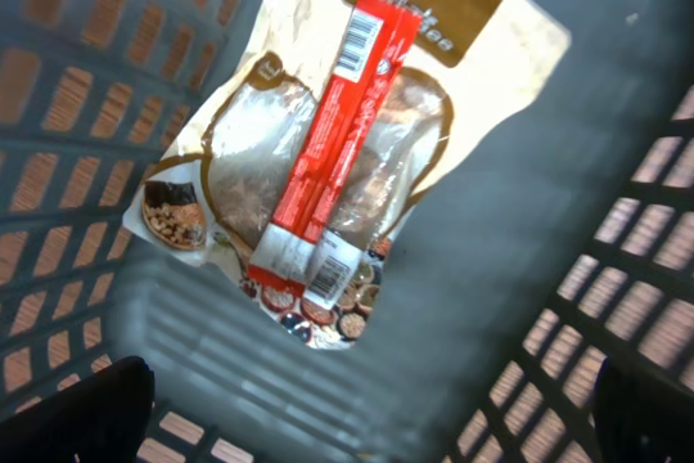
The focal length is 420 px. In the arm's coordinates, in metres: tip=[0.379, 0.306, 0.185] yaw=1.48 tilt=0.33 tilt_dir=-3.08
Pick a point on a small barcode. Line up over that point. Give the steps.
Small barcode: at (332, 275)
Spot straight below the gripper: (377, 259)
Error right in the picture ≈ -0.023 m
Error up in the picture ≈ -0.008 m
Picture right, in the arm's axes = (cos(yaw), sin(yaw)) = (cos(1.48), sin(1.48)) = (0.091, 0.996)
Picture up, in the arm's axes = (-sin(yaw), cos(yaw)) = (-0.996, 0.091)
Move = error right * picture right + error up * picture up = -0.023 * (0.091, 0.996) + (-0.008) * (-0.996, 0.091) = (0.006, -0.024) m
New position = tip + move = (0.379, 0.306) + (0.006, -0.024) = (0.385, 0.282) m
Length of the move = sqrt(0.006^2 + (-0.024)^2) = 0.025 m
Already lined up (within 0.02 m)? 0.025 >= 0.02, so no
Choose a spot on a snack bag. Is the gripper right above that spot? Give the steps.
Snack bag: at (486, 52)
Spot straight below the gripper: (377, 259)
Error right in the picture ≈ 0.056 m
Error up in the picture ≈ 0.111 m
Picture right, in the arm's axes = (cos(yaw), sin(yaw)) = (cos(1.48), sin(1.48)) = (0.091, 0.996)
Picture up, in the arm's axes = (-sin(yaw), cos(yaw)) = (-0.996, 0.091)
Move = error right * picture right + error up * picture up = 0.056 * (0.091, 0.996) + 0.111 * (-0.996, 0.091) = (-0.105, 0.066) m
New position = tip + move = (0.379, 0.306) + (-0.105, 0.066) = (0.274, 0.372) m
Length of the move = sqrt((-0.105)^2 + 0.066^2) = 0.124 m
Lined up (within 0.02 m)? 0.124 >= 0.02, so no
